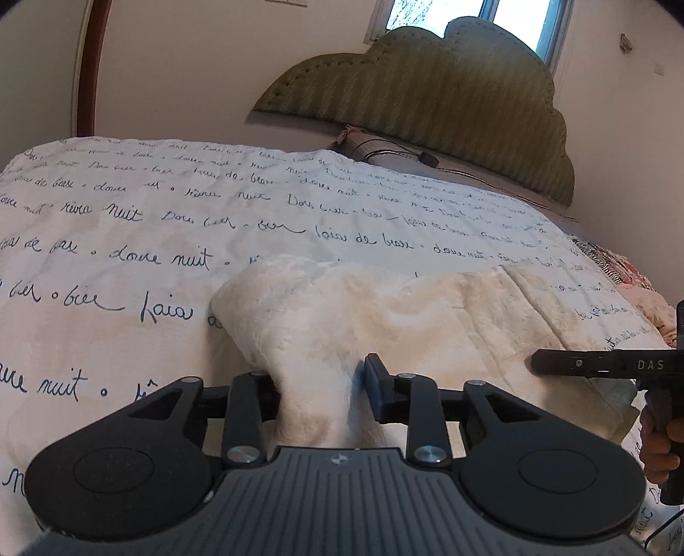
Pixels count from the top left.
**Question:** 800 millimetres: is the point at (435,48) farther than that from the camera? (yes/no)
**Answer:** yes

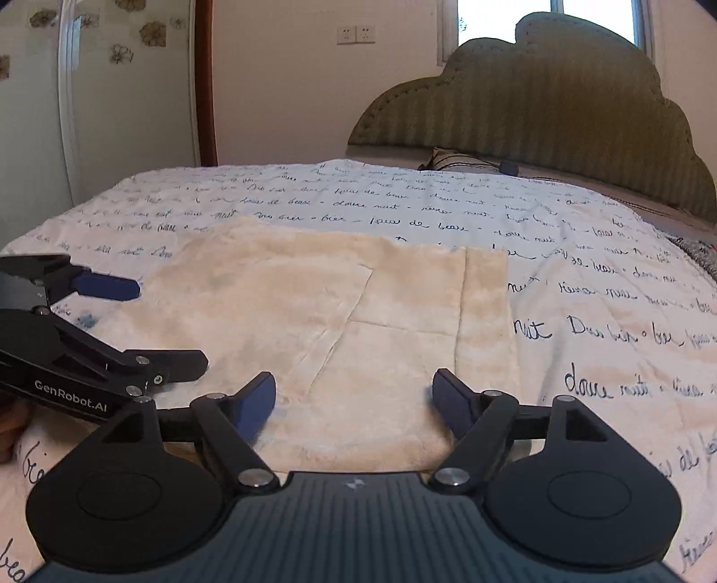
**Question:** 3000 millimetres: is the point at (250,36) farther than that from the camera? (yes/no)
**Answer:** no

